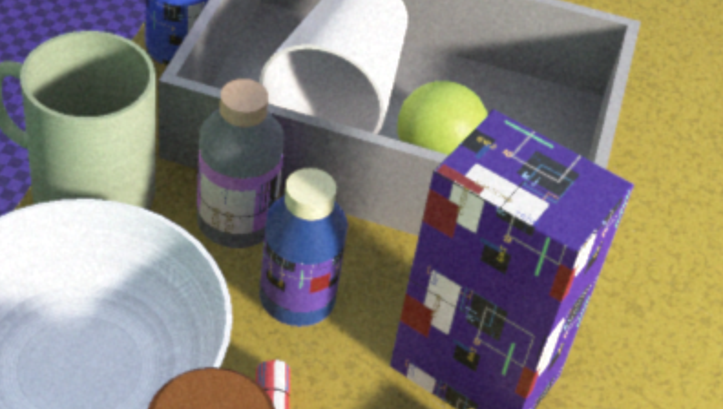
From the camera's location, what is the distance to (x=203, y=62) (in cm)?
93.1

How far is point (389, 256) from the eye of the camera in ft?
2.90

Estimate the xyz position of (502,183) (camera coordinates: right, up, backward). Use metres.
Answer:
(0.075, 0.011, -0.690)

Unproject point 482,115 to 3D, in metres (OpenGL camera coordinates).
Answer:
(0.085, 0.062, -0.909)

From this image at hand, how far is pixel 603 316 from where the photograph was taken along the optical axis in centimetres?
87.1

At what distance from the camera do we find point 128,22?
219.3 cm

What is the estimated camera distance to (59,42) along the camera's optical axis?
0.83 m

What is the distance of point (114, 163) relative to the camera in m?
0.82

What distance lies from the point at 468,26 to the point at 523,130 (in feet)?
0.99

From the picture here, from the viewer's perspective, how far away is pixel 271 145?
82.0 centimetres

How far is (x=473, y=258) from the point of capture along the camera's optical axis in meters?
0.71

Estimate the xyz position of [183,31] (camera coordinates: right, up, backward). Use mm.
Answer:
(-132, 128, -955)

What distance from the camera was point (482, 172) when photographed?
2.275 ft
